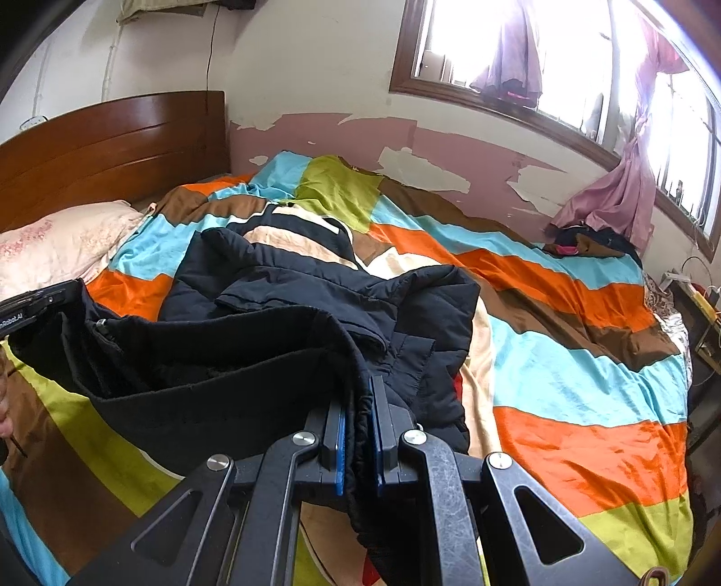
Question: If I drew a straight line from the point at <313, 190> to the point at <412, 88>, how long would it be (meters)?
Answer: ~0.589 m

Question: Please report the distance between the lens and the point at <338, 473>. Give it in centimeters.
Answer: ~6.7 cm

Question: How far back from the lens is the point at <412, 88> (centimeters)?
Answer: ~78.6 cm

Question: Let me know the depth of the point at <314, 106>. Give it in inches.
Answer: ~37.6 in

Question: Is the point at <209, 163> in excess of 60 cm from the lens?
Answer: yep

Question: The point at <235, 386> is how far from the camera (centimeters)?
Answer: ~11.3 cm

